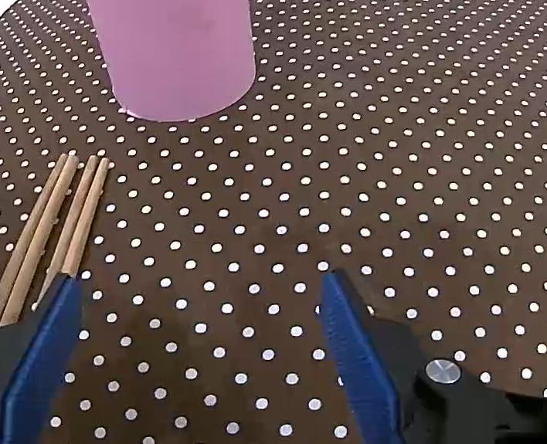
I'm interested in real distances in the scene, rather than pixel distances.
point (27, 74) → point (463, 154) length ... 272 millimeters.
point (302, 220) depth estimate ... 195 millimeters.
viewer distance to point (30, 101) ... 259 millimeters.
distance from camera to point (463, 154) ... 216 millimeters.
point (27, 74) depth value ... 280 millimeters.
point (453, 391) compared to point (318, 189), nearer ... Point (453, 391).
